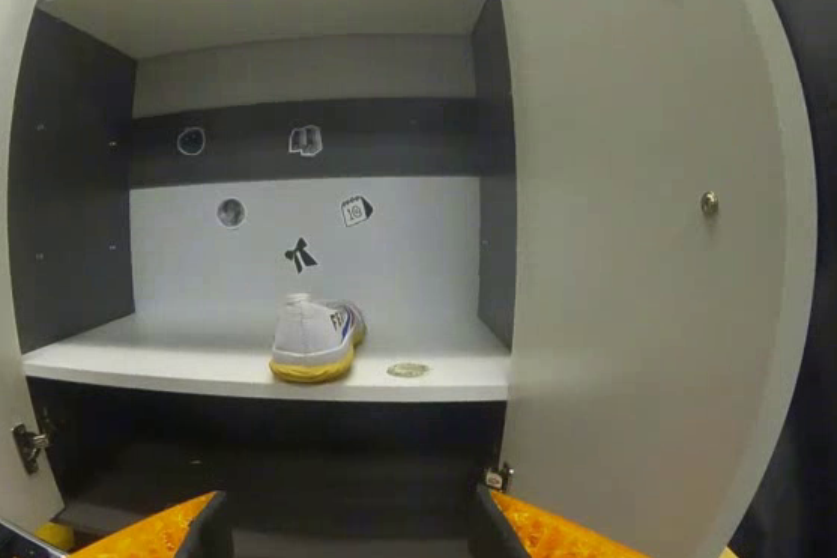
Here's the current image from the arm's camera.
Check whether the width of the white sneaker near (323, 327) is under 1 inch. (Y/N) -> N
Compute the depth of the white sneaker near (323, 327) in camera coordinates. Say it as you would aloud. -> fifteen inches
